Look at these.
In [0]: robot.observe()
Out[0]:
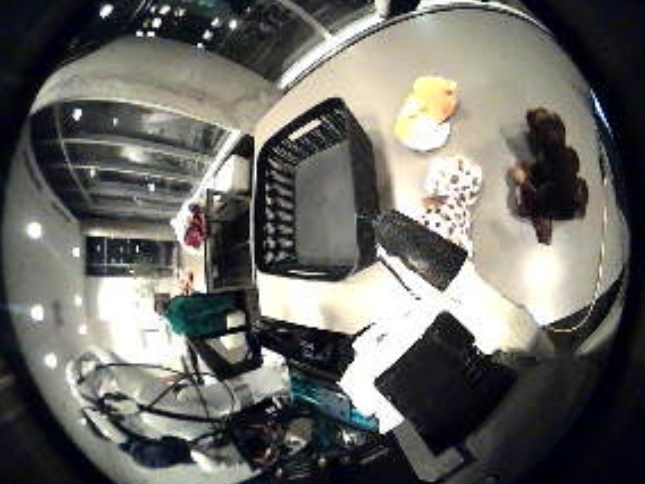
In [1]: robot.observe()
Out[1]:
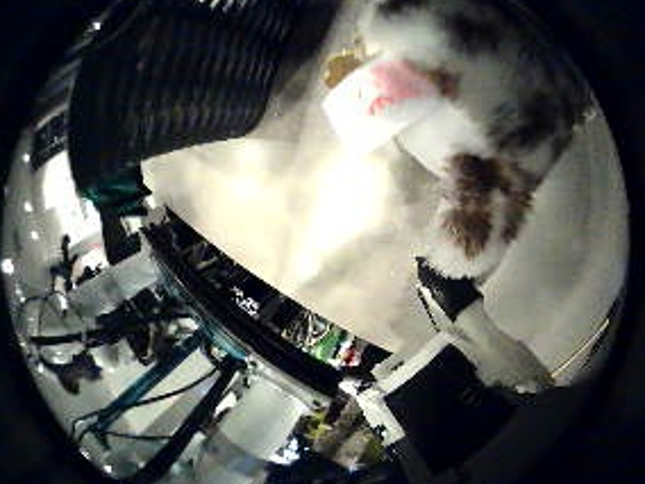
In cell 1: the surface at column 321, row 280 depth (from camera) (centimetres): 17
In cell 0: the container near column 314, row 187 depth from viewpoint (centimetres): 48
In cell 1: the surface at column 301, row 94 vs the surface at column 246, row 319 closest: surface at column 301, row 94
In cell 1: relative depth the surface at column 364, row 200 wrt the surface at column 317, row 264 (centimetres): -4
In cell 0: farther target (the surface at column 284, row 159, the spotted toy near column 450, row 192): surface at column 284, row 159
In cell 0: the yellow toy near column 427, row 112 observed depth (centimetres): 23
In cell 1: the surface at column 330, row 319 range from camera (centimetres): 19
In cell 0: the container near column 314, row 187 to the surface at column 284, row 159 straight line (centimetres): 14
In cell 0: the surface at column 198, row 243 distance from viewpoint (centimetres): 137
